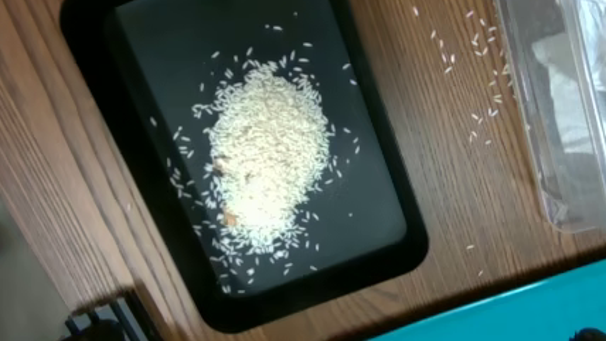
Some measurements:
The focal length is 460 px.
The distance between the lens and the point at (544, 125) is 349 mm.
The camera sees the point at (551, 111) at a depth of 341 mm.
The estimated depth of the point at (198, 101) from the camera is 368 mm.
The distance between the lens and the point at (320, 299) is 387 mm.
